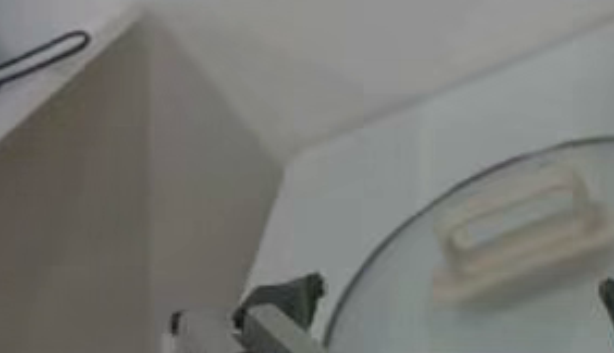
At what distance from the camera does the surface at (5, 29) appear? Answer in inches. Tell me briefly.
28.9 inches or so.
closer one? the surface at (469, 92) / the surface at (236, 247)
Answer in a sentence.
The nearer one is the surface at (469, 92).
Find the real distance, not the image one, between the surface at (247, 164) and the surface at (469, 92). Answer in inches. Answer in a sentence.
I get 9.7 inches.
